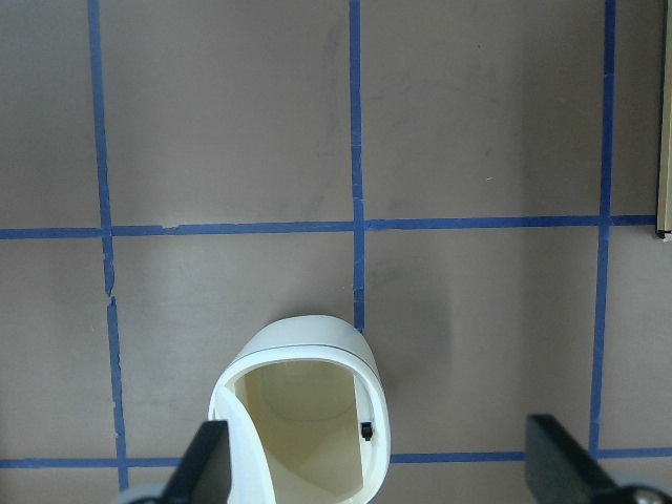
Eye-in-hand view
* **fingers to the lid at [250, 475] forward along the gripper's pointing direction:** 176 millimeters
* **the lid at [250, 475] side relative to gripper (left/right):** left
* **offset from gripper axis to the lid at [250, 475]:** left by 75 millimeters, down by 117 millimeters
